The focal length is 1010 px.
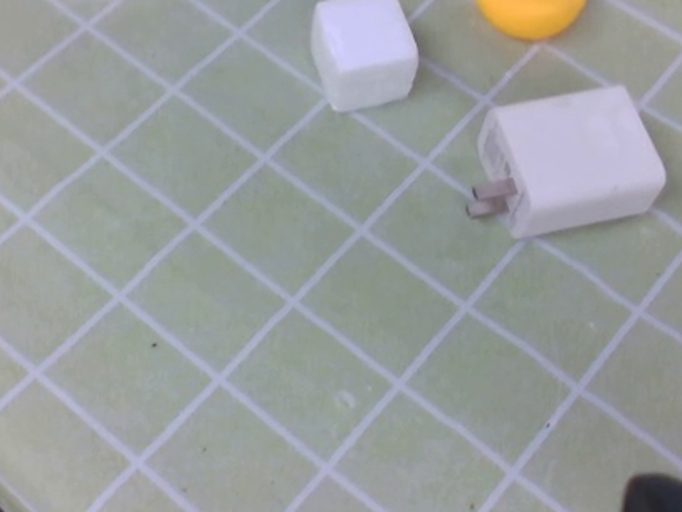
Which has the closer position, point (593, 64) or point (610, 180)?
point (610, 180)

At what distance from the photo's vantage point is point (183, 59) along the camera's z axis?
41.7 cm

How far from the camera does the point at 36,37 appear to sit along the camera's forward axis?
0.414m

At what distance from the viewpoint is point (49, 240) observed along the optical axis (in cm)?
37.3

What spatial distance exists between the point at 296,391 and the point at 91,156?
0.125m

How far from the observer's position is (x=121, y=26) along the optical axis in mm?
422

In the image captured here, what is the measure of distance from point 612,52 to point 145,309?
0.227m

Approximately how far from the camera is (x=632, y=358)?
37.4cm

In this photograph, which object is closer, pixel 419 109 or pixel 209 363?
pixel 209 363

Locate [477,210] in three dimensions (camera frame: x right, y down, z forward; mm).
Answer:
(51, -17, 386)

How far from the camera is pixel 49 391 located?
0.347 m

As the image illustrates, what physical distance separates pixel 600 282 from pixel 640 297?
0.61 inches

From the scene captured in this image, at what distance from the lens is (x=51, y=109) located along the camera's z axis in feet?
1.310

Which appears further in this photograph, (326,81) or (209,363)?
(326,81)

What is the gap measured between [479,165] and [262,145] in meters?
0.086

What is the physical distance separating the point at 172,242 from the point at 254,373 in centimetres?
6.1

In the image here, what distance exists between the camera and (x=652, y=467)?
1.167 feet

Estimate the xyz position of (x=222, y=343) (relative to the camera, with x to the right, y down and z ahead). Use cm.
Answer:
(-4.2, 3.1, 36.1)

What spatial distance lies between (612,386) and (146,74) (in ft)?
0.713

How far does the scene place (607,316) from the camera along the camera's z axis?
0.381 meters

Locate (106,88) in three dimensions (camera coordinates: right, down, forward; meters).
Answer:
(-0.095, -0.068, 0.407)
